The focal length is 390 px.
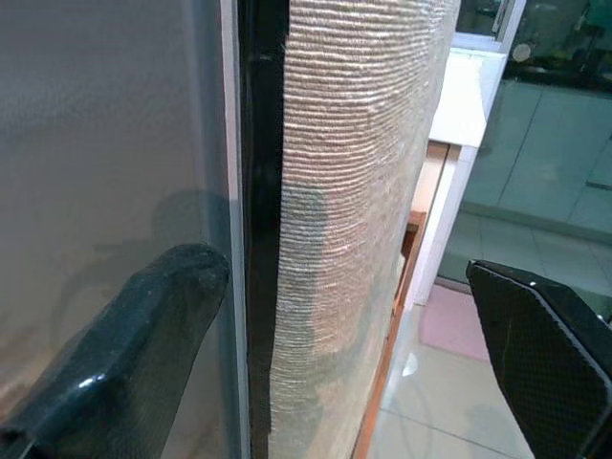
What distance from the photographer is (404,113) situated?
11.6 cm

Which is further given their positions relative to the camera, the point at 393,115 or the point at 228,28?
the point at 393,115

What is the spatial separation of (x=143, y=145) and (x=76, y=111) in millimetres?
20

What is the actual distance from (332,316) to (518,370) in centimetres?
6.5

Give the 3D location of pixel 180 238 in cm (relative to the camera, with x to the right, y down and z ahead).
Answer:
(-3.7, 0.2, 11.2)

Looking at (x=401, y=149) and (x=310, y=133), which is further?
(x=401, y=149)

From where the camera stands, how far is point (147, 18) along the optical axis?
8.5 cm

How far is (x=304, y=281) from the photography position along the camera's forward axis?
0.384 feet

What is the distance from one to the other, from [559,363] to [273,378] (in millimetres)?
95

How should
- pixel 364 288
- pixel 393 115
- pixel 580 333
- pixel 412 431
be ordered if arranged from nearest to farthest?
pixel 580 333 → pixel 393 115 → pixel 364 288 → pixel 412 431

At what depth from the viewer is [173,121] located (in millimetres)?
95

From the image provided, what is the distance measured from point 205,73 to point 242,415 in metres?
0.124

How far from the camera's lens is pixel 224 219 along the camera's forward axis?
103mm

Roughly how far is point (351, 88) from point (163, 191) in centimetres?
5.7

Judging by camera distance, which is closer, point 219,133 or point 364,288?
point 219,133

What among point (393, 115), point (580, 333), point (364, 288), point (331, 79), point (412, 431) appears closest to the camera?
point (580, 333)

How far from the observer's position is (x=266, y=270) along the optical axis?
11.1 centimetres

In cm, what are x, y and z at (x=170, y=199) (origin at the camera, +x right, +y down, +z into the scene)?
(-3.8, -0.9, 10.7)

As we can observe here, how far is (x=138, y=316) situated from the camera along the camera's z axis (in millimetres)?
63

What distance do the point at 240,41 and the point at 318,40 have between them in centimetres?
1.6

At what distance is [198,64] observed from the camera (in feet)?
0.281

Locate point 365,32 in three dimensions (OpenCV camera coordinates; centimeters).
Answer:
(1.3, -4.4, 8.5)

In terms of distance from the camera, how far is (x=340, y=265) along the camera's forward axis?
0.393 feet
